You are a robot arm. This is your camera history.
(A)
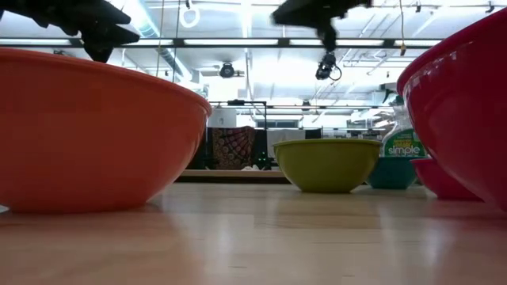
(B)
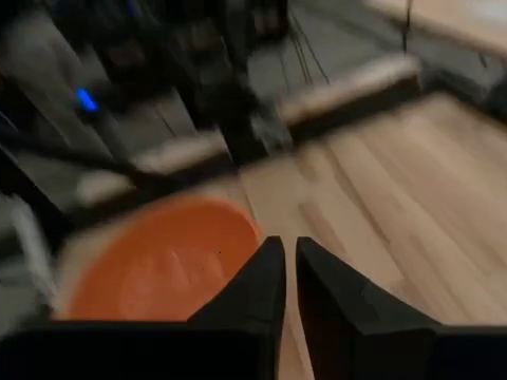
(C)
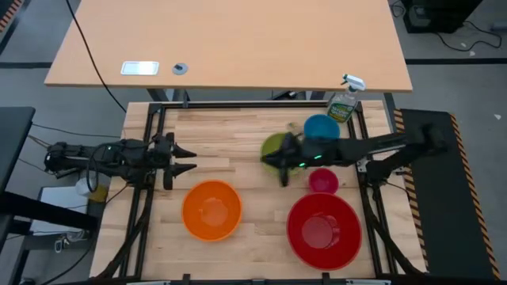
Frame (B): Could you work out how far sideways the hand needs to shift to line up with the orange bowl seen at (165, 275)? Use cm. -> Should be 12.2 centimeters left.
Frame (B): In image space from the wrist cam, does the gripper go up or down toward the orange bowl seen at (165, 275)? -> The answer is down.
